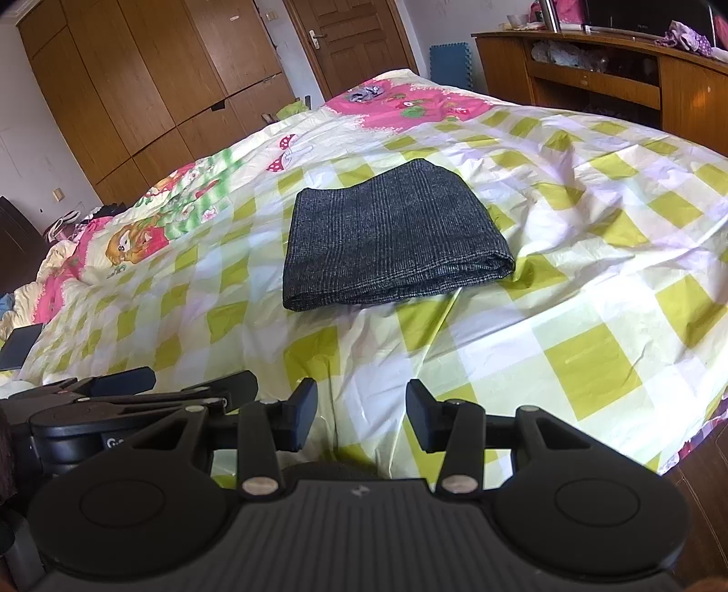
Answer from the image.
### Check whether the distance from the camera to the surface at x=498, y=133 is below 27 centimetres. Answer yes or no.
No.

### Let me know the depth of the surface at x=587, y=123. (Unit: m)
About 0.415 metres.

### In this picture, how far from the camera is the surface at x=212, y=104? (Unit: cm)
About 182.7 centimetres.

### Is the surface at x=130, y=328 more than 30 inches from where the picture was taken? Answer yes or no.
No.

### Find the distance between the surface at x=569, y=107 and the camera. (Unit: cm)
About 103.3 centimetres.

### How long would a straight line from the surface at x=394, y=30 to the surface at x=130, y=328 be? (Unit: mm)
About 2973 millimetres.

